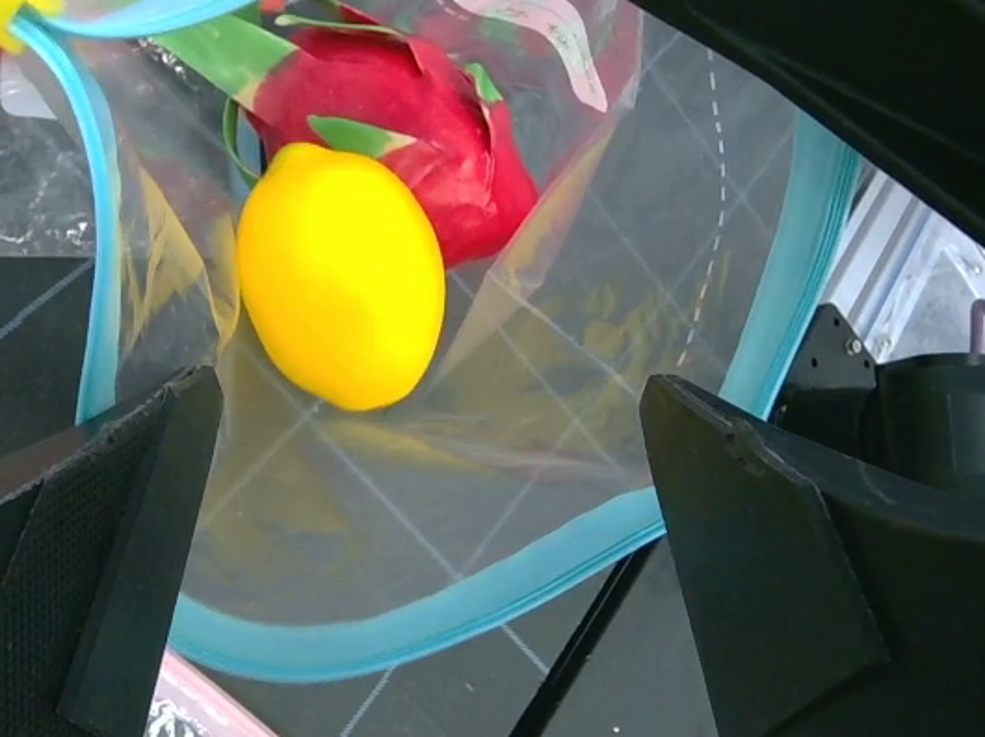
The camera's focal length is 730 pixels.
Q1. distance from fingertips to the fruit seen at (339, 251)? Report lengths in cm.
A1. 10.1cm.

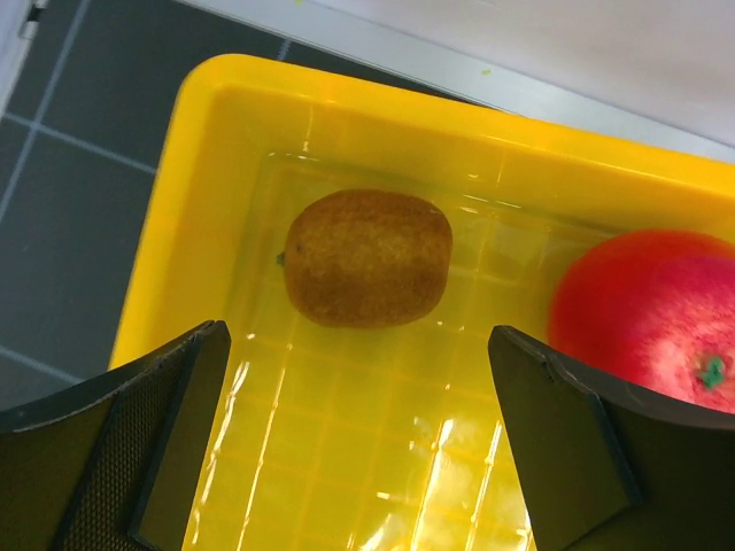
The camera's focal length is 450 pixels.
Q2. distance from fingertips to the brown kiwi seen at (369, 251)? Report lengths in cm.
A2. 3.0cm.

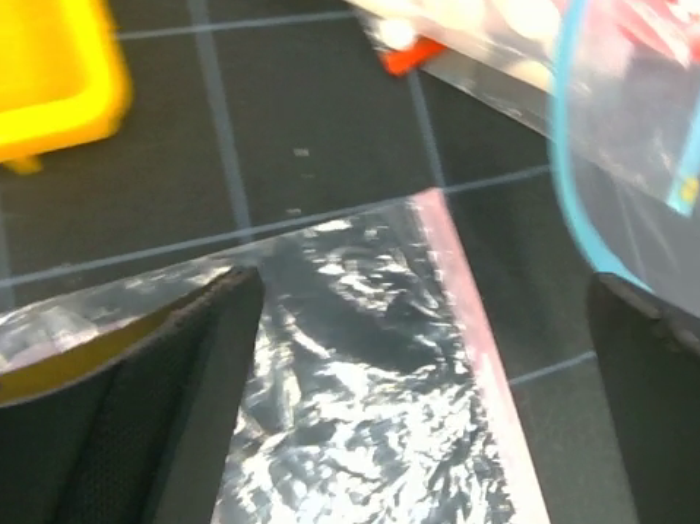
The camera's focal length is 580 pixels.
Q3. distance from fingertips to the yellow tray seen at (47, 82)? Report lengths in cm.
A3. 22.6cm.

